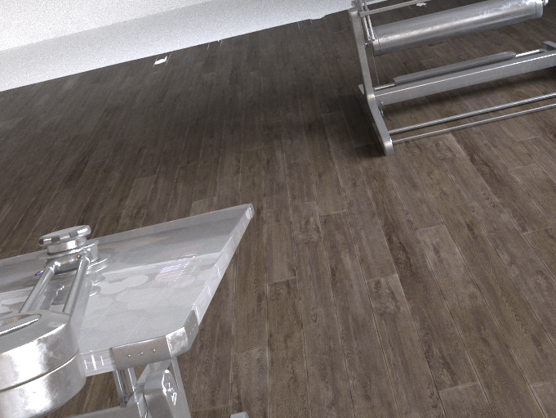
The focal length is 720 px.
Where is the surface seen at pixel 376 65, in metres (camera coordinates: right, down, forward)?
(0.61, -0.89, 4.40)

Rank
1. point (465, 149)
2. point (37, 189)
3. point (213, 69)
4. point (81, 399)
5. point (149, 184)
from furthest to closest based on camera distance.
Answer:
point (213, 69) → point (37, 189) → point (149, 184) → point (465, 149) → point (81, 399)

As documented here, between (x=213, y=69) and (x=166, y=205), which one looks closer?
(x=166, y=205)

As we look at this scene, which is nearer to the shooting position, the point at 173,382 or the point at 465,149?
the point at 173,382

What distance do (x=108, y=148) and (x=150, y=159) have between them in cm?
44

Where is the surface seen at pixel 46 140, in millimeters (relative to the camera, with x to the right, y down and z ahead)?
(-1473, -437, 4602)

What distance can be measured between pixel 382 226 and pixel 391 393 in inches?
33.7

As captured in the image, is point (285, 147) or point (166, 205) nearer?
point (166, 205)

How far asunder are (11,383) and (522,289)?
1835mm

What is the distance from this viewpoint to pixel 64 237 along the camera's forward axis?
1279mm

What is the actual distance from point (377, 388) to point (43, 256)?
1.02 meters

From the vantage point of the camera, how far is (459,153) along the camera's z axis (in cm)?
306

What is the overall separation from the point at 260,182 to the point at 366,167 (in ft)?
1.58

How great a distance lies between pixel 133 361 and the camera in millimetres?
768

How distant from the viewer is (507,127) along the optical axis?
3.17m

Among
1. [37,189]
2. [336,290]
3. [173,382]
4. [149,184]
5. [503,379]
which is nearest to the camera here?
[173,382]

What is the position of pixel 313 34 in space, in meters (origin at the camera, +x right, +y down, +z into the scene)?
(0.27, -1.33, 5.44)

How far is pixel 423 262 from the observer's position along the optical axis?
241 centimetres

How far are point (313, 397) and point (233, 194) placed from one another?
1394mm

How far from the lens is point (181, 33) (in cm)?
662

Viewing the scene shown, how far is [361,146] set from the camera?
11.0ft

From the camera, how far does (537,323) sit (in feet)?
6.64

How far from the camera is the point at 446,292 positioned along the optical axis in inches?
88.3
